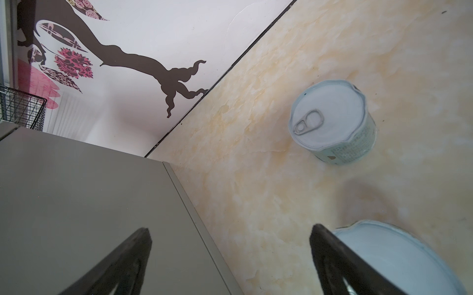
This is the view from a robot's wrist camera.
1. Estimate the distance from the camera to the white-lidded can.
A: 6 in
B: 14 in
A
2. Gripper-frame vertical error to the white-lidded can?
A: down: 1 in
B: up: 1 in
B
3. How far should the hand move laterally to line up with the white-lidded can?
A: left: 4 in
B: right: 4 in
B
